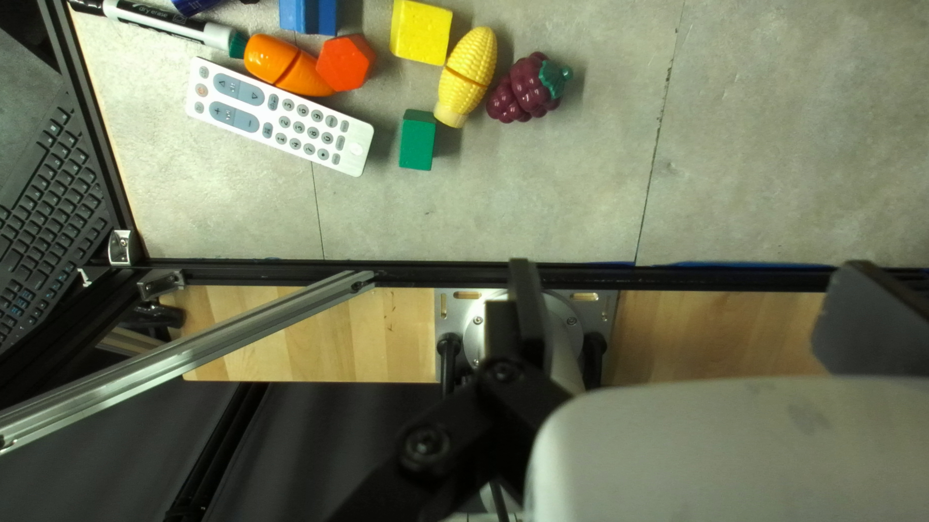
How wide is the remote at (x=240, y=104), for grasping purposes in cm? No need to be exact. Answer in JSON. -> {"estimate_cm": 5}
How far apart are the marker at (x=208, y=33) and the remote at (x=240, y=104) in real space, point to point in cm? No need to be exact. Answer in JSON. -> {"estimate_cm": 5}
how long the remote at (x=240, y=104) in real life
[cm] No need to be exact. Answer in JSON. -> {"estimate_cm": 15}
What's nearer the camera in this picture, the keyboard at (x=56, y=220) or the marker at (x=208, y=33)? Answer in JSON. -> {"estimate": "marker"}
Say the depth of the remote at (x=240, y=104). [cm] No need to be exact. Answer in JSON. -> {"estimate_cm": 42}
